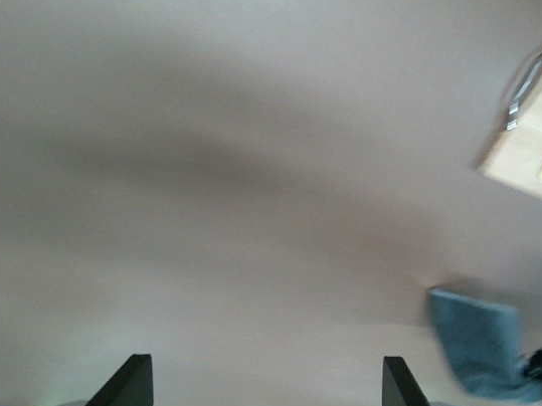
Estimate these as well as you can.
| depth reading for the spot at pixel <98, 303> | 54.2cm |
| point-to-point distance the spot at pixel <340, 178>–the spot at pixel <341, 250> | 11.3cm |
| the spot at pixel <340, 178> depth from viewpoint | 49.9cm |
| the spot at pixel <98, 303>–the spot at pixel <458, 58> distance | 55.7cm |
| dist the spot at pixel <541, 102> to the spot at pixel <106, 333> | 65.9cm |
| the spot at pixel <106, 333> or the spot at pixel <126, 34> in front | The spot at pixel <126, 34> |
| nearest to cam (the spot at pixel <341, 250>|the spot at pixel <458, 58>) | The spot at pixel <458, 58> |
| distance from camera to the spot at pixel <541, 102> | 46.2cm |
